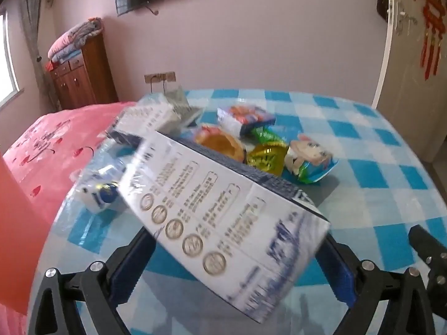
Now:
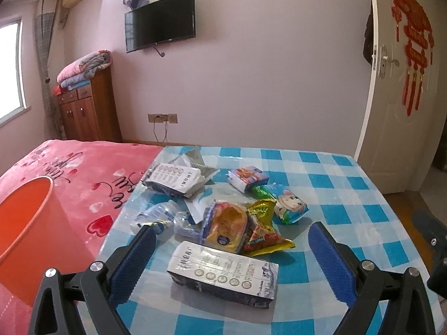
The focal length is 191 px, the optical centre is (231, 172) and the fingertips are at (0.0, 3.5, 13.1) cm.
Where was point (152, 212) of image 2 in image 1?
[108, 171]
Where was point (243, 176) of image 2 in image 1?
[238, 113]
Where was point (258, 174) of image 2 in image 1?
[260, 113]
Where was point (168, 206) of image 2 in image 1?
[129, 160]
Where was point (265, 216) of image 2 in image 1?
[271, 169]
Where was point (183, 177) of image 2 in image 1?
[150, 118]
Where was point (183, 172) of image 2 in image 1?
[152, 112]
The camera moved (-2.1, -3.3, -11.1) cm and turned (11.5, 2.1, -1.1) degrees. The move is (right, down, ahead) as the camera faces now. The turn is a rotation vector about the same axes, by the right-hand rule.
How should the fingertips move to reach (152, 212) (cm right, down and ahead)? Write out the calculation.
Match in image 1: (108, 171)
Lens distortion: too large to triangulate
Estimated depth ≈ 29.2 cm
Right of the camera ≈ -13.1 cm
Down from the camera ≈ 6.7 cm
From the fingertips = (right, down, depth) − fingertips = (-13.1, 6.7, 29.2) − (0.0, 3.5, 13.1) = (-13.1, 3.2, 16.1) cm
Between the fingers? no
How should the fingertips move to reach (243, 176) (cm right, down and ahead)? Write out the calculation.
Match in image 1: (238, 113)
Lens distortion: small
Without the rotation = (238, 113) rotated by (-11.5, -2.1, 1.1) degrees = (232, 153)
Disparity in y = 153 − 176 = -23 px
Pixels from centre = 153 − 172 = -19 px
Depth = (focal length × move down − pixels from centre × move ahead) ÷ disparity = (191 × (-3.3) − (-19) × (-11.1)) ÷ (-23) = (-630.3 − 210.9) ÷ (-23) = -841.2 ÷ (-23) = 36.6 cm
Right of the camera ≈ 2.2 cm
Down from the camera ≈ 0.6 cm
From the fingertips = (right, down, depth) − fingertips = (2.2, 0.6, 36.6) − (0.0, 3.5, 13.1) = (2.2, -2.9, 23.5) cm
Between the fingers? no
